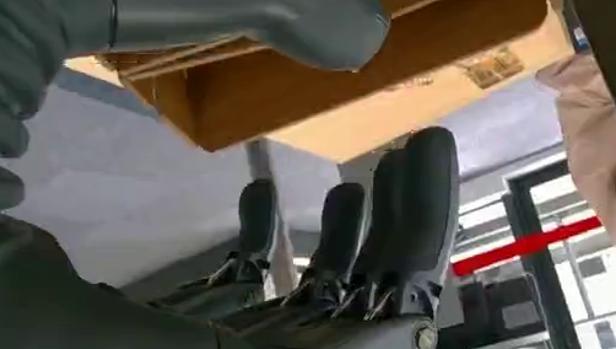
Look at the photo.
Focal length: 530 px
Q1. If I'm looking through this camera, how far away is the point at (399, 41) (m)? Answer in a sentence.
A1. Its depth is about 0.27 m.

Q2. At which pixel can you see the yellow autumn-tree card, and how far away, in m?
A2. I can't see the yellow autumn-tree card here.

